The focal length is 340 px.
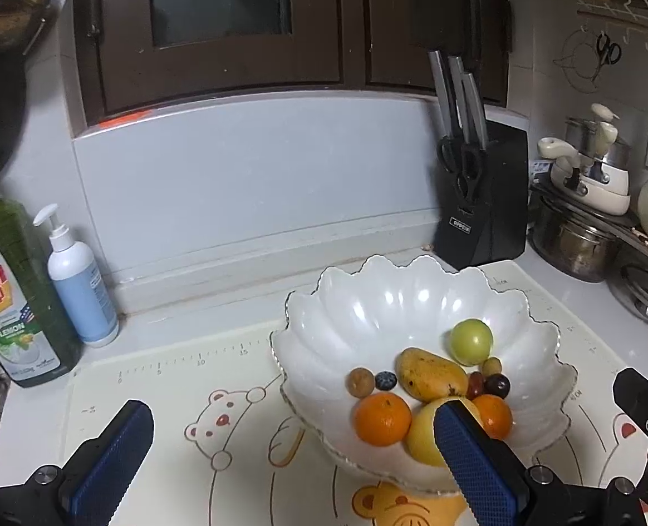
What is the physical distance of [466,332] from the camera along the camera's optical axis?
32.0 centimetres

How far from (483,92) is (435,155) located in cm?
23.8

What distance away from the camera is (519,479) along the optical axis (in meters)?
0.06

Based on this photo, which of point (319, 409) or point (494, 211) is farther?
point (494, 211)

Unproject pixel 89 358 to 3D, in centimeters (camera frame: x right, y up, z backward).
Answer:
(-28.8, -11.1, -33.8)

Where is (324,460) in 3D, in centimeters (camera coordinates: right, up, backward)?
(0.3, -16.4, -25.3)

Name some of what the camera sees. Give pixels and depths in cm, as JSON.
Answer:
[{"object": "white scalloped bowl", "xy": [409, 312], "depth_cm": 38.9}, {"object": "green round fruit", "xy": [471, 341], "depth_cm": 31.6}, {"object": "white pump bottle", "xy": [81, 284], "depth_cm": 31.2}, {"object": "green dish soap bottle", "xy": [8, 295], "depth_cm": 23.6}, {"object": "mango", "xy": [428, 373], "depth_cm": 28.4}, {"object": "bear-print mat", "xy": [242, 512], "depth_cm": 20.7}]

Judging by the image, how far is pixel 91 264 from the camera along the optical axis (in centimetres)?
32.4

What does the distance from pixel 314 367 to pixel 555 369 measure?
23.9 cm

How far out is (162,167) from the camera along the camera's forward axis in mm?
368

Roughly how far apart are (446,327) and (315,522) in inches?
10.19

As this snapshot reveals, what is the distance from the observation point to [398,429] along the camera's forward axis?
24.1 cm

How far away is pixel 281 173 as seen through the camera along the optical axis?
1.443 ft

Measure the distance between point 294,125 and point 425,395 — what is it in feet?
1.14

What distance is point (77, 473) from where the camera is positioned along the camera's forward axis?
2.18 inches

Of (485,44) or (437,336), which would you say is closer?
(437,336)

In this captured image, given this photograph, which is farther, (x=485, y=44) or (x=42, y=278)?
(x=485, y=44)

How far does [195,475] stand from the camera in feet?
0.76
